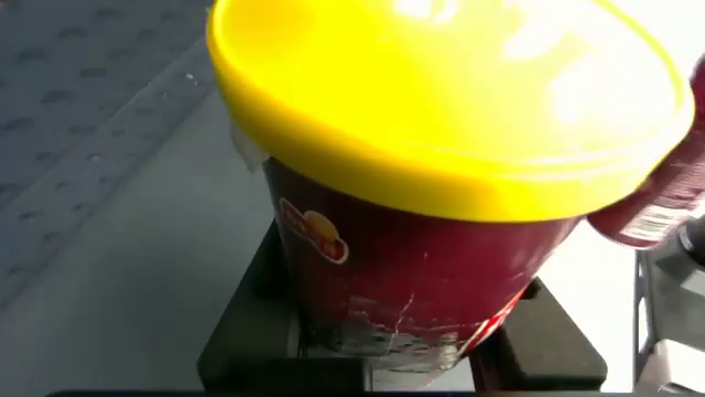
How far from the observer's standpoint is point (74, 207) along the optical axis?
23.8cm

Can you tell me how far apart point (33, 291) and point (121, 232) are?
57 millimetres

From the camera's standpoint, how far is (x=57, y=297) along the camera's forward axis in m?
0.22

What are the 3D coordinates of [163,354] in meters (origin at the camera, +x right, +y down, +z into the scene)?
(-0.111, 0.088, 0.212)

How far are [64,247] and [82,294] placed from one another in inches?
1.55

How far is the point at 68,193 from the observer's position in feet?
0.76

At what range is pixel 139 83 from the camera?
0.856ft

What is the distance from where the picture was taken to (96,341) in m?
0.21

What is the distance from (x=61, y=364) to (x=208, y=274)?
0.293 feet

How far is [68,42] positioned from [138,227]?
0.395ft

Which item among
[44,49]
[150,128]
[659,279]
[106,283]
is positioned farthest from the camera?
[659,279]

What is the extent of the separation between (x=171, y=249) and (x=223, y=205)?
4.9 cm

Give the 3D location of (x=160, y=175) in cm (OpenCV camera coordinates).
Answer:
(-15.3, -2.3, 28.6)

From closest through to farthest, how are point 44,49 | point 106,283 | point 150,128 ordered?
point 44,49 < point 106,283 < point 150,128

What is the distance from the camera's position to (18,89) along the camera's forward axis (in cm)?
18.4

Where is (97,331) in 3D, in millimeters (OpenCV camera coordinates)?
(-152, 75, 213)

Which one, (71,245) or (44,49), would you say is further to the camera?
(71,245)

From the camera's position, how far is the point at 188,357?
0.699 feet

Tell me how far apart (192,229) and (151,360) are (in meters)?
0.09

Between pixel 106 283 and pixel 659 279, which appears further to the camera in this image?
pixel 659 279

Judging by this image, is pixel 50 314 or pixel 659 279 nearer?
pixel 50 314

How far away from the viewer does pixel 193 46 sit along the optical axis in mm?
308

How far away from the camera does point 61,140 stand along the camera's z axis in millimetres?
215
